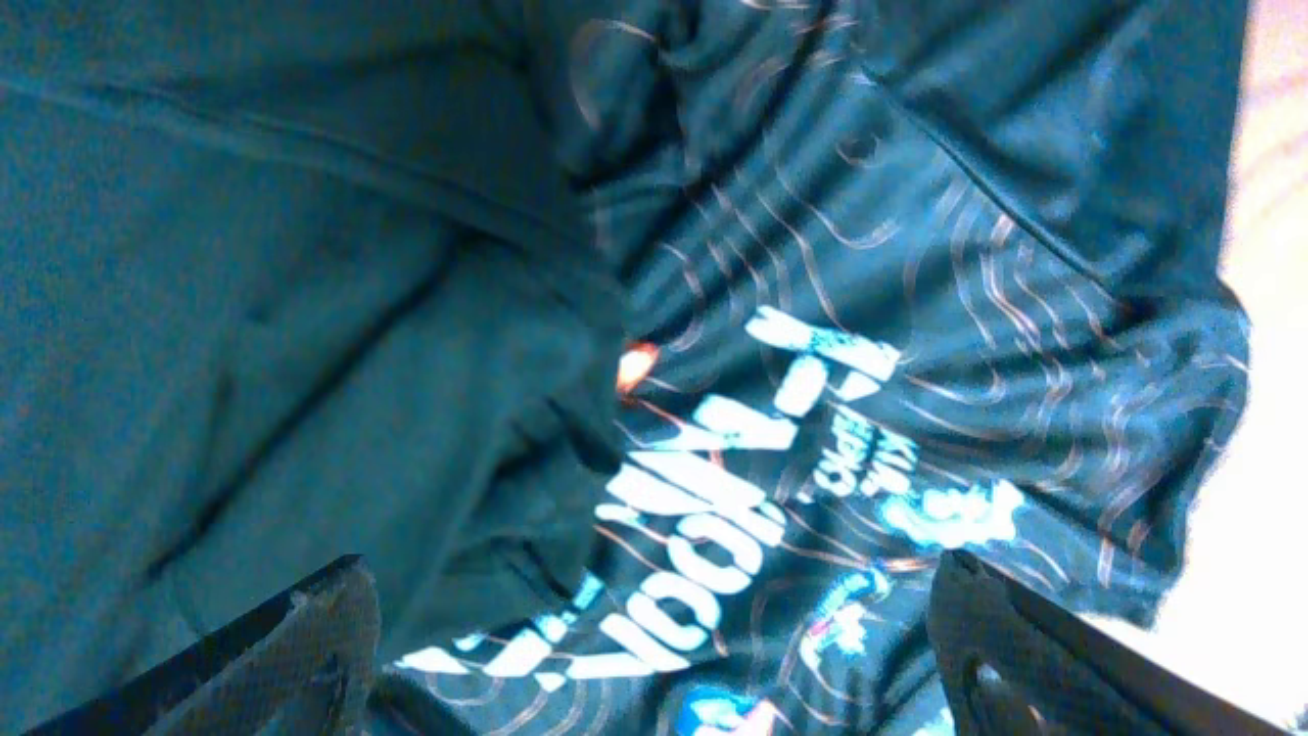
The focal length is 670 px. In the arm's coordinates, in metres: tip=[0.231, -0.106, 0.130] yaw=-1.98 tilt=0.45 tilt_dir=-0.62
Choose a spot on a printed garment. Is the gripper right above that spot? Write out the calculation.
Printed garment: at (902, 185)
Where the gripper would land: (608, 469)
Error right in the picture ≈ 0.099 m
Error up in the picture ≈ 0.099 m
Picture right, in the arm's axes = (cos(yaw), sin(yaw)) = (cos(-1.98), sin(-1.98)) = (-0.398, -0.917)
Picture up, in the arm's axes = (-sin(yaw), cos(yaw)) = (0.917, -0.398)
Move = error right × picture right + error up × picture up = 0.099 × (-0.398, -0.917) + 0.099 × (0.917, -0.398) = (0.051, -0.130) m
Goal = tip + move = (0.231, -0.106) + (0.051, -0.130) = (0.282, -0.236) m
Length of the move = √(0.051² + (-0.130)²) = 0.140 m
Lined up (within 0.02 m)? 0.140 ≥ 0.02, so no
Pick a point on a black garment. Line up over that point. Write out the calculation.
Black garment: at (311, 303)
Where the gripper would land: (608, 469)
Error right in the picture ≈ -0.102 m
Error up in the picture ≈ 0.057 m
Picture right, in the arm's axes = (cos(yaw), sin(yaw)) = (cos(-1.98), sin(-1.98)) = (-0.398, -0.917)
Picture up, in the arm's axes = (-sin(yaw), cos(yaw)) = (0.917, -0.398)
Move = error right × picture right + error up × picture up = -0.102 × (-0.398, -0.917) + 0.057 × (0.917, -0.398) = (0.093, 0.071) m
Goal = tip + move = (0.231, -0.106) + (0.093, 0.071) = (0.324, -0.035) m
Length of the move = √(0.093² + 0.071²) = 0.117 m
Already lined up (within 0.02 m)? 0.117 ≥ 0.02, so no
